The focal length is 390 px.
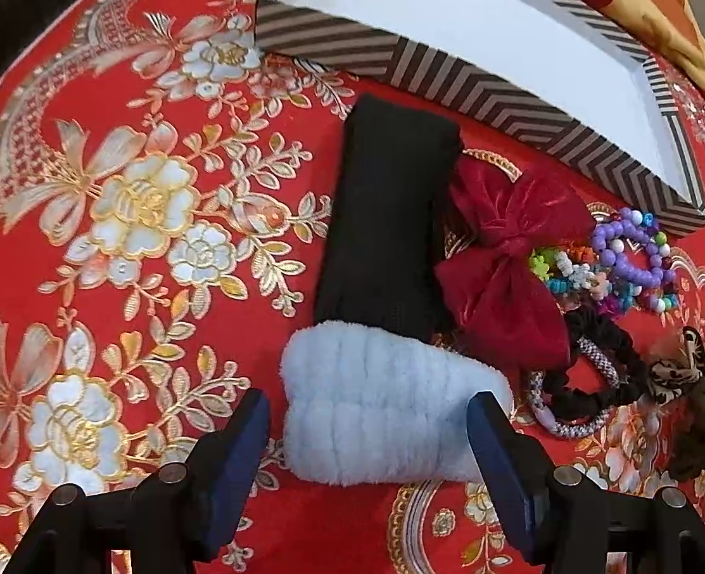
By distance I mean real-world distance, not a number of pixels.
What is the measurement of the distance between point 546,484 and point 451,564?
9.7 cm

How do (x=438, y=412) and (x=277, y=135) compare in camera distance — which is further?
(x=277, y=135)

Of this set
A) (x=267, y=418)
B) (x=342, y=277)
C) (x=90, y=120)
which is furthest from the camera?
(x=90, y=120)

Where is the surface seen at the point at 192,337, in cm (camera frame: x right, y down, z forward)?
(-6.2, 1.9, 14.1)

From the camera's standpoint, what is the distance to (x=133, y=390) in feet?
0.428

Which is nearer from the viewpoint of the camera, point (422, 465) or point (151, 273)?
point (422, 465)

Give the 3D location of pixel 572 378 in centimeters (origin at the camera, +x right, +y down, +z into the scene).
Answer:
(10.9, 4.5, 16.8)

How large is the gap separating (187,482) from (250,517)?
70 mm

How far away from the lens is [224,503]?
0.074m

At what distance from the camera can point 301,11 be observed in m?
0.160

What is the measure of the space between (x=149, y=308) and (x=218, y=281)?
0.101 feet

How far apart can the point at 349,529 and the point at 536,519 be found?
0.296ft

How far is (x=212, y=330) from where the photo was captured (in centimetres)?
14.4

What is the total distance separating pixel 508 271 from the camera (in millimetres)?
148

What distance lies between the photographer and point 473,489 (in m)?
0.143

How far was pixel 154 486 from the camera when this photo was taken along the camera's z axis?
0.225ft

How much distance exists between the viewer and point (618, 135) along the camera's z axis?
9.45 inches

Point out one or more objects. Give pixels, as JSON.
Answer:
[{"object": "silver beaded ring", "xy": [598, 358]}]
